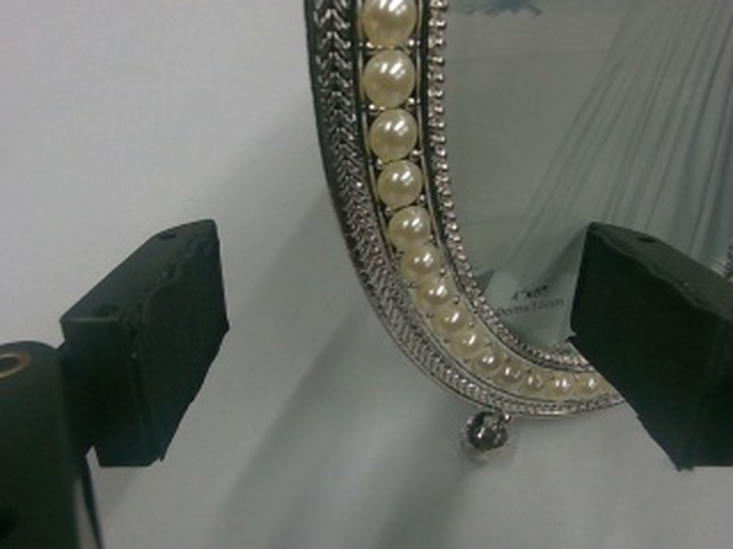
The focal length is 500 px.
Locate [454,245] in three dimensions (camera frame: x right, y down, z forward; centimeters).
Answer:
(1.5, -0.5, 8.3)

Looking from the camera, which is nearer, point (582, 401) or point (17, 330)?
point (582, 401)

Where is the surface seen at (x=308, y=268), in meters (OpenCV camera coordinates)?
(-0.018, -0.002, 0.153)

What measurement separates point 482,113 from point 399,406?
0.259 ft

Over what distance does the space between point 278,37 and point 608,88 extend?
176 millimetres

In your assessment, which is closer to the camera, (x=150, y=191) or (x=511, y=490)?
(x=511, y=490)

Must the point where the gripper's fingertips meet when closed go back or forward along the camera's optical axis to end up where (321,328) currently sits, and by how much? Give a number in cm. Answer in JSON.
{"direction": "forward", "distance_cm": 3.4}

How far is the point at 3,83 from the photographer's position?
194 mm

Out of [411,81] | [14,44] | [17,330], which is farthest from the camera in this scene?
[14,44]

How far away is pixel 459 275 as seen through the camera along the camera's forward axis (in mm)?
85

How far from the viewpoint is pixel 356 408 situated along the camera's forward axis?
0.13 m

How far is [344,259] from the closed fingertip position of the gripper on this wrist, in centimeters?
5.0

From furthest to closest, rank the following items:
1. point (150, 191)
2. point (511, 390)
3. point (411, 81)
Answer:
point (150, 191), point (511, 390), point (411, 81)

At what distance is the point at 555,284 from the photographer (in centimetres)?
9.9

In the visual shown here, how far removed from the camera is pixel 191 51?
0.709 ft

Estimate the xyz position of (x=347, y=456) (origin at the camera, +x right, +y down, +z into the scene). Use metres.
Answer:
(-0.005, 0.045, 0.122)

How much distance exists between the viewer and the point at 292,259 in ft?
0.51

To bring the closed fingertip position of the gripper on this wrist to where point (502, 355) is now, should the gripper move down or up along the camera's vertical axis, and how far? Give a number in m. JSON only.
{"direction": "down", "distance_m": 0.021}

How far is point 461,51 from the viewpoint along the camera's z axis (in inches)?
2.95

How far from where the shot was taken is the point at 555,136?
0.303 feet

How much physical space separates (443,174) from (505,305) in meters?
0.03

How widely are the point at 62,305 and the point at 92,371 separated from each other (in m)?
0.09

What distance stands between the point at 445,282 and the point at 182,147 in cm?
13.3

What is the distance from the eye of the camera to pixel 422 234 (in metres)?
0.08

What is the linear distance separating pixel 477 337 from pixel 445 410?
0.145 feet

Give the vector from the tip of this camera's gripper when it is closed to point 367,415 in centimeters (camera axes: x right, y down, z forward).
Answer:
(-0.5, 4.1, 2.1)

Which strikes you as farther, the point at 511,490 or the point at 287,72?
the point at 287,72
